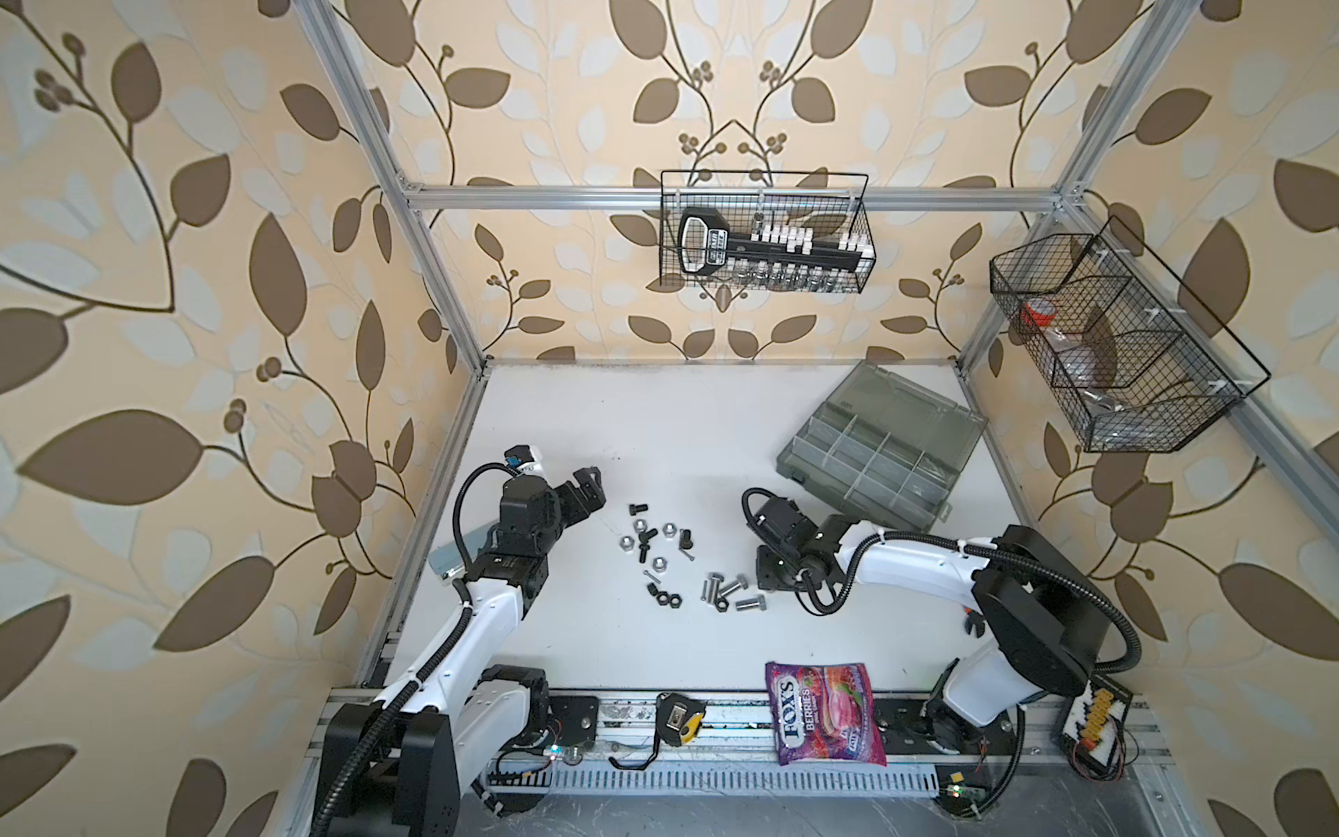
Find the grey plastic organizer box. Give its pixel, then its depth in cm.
(885, 447), 105.9 cm
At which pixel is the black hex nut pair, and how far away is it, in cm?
(663, 598), 87.9 cm
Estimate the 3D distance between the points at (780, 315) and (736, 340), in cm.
12.1
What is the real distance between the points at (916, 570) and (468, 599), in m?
0.482
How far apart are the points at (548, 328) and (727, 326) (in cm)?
41.7
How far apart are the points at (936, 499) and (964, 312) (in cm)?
45.1
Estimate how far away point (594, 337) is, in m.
1.213
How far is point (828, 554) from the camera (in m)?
0.622
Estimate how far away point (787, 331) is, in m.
1.196
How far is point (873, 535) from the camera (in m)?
0.588
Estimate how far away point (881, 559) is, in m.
0.571
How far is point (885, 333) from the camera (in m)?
1.196
